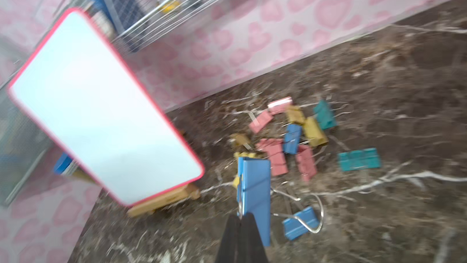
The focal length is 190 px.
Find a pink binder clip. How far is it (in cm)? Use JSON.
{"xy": [305, 159], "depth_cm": 31.3}
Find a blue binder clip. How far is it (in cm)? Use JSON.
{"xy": [293, 129], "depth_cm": 36.8}
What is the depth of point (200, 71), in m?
0.63
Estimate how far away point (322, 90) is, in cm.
40.7
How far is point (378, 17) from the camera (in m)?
0.43
